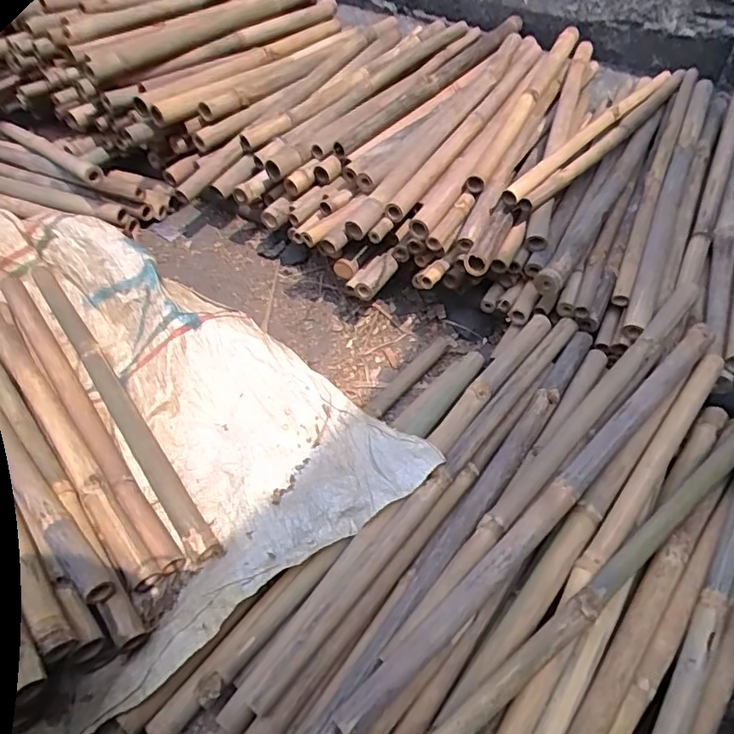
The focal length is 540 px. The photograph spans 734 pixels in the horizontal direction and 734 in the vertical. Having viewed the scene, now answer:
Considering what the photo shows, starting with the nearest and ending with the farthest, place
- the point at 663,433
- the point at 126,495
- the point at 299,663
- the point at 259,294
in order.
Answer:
the point at 299,663 → the point at 663,433 → the point at 126,495 → the point at 259,294

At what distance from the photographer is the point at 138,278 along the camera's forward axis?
0.887 m

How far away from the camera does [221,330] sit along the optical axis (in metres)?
0.863

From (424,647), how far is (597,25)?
125.7 centimetres

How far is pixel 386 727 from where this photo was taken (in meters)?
0.513

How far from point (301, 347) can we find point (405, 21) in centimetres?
88.1

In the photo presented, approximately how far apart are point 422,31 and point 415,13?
11.2 cm

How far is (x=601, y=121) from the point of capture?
95.5 centimetres

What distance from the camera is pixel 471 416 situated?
0.719 meters

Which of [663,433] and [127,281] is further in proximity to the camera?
[127,281]

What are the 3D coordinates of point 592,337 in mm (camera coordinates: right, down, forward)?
(335, -44, 809)

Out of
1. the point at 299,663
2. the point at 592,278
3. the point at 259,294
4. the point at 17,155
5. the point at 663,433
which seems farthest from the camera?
the point at 17,155

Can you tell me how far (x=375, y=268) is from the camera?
895 millimetres

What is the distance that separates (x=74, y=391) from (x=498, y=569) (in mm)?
647

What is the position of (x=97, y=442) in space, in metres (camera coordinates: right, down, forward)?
(-0.376, 0.105, 0.760)

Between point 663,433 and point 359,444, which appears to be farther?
point 359,444

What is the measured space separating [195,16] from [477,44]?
0.586 metres

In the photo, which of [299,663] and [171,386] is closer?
[299,663]

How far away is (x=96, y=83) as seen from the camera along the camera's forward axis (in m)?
0.995

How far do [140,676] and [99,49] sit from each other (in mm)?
1003

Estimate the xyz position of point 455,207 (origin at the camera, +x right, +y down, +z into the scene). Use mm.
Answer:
(142, -255, 873)

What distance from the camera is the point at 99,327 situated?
925mm

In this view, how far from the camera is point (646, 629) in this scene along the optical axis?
53.3cm
